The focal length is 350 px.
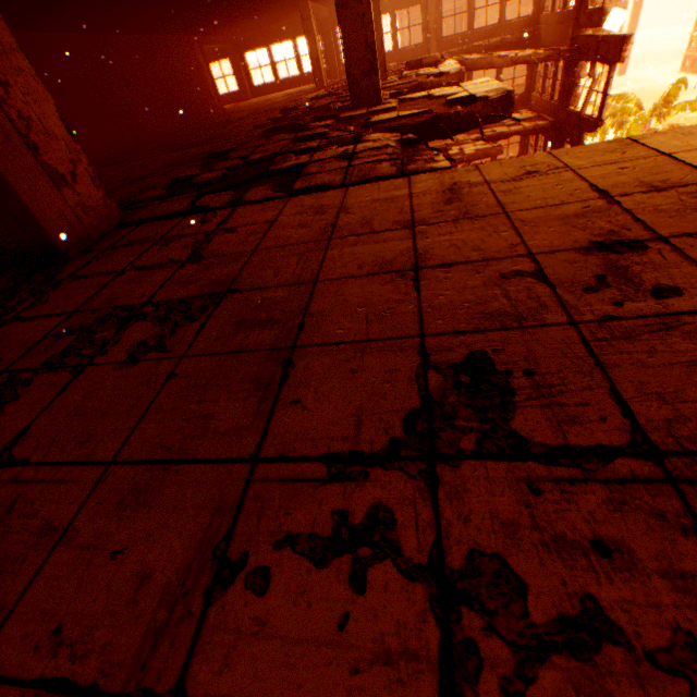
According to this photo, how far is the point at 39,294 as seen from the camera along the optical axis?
106 inches

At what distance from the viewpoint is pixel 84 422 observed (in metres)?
1.44

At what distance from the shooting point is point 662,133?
2.62m

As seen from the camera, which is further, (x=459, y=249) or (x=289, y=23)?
(x=289, y=23)

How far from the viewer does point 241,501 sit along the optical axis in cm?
103

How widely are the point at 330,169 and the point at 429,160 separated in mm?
1072

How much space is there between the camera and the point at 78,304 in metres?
2.39

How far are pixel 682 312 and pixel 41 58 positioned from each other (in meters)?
12.7

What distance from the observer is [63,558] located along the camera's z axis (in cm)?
100

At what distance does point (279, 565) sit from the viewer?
87 centimetres

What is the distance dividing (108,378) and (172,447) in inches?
26.8

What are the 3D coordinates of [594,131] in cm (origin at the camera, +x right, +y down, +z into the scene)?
(880, -779, 1249)

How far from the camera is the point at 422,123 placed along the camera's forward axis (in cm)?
496

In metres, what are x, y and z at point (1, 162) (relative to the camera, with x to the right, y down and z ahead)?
(-2.75, -1.47, 2.76)

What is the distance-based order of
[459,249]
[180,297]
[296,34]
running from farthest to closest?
[296,34] > [180,297] > [459,249]

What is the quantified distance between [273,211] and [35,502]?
261cm

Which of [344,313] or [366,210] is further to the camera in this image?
[366,210]

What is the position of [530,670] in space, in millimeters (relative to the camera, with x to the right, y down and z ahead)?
(339, 599, 648)

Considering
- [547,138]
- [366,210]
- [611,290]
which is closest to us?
[611,290]

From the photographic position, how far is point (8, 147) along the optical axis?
2818 mm

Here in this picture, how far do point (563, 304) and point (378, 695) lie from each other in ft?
4.51

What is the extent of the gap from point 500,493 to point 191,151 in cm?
878
